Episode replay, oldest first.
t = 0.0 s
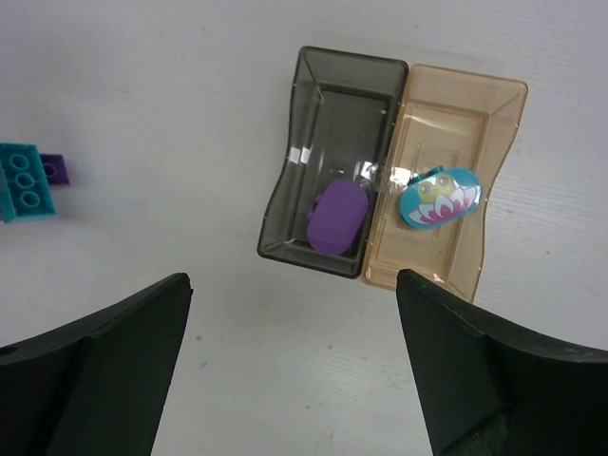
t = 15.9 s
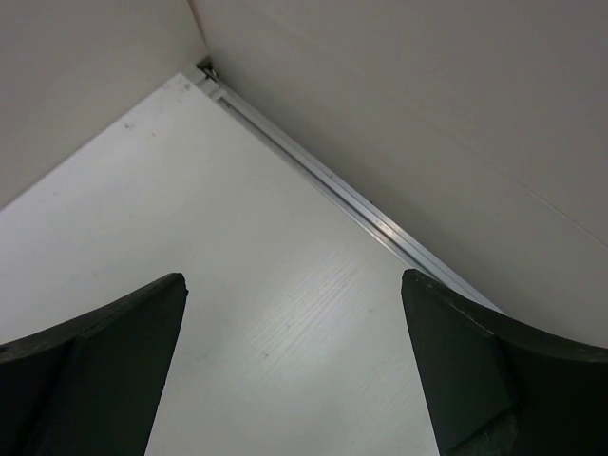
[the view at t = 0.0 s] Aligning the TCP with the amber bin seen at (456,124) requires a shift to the right.
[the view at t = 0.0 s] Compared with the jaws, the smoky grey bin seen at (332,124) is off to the right.
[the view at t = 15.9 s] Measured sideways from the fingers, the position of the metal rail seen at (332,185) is 4.0 cm right.
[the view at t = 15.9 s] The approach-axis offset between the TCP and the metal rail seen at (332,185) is 26.5 cm.
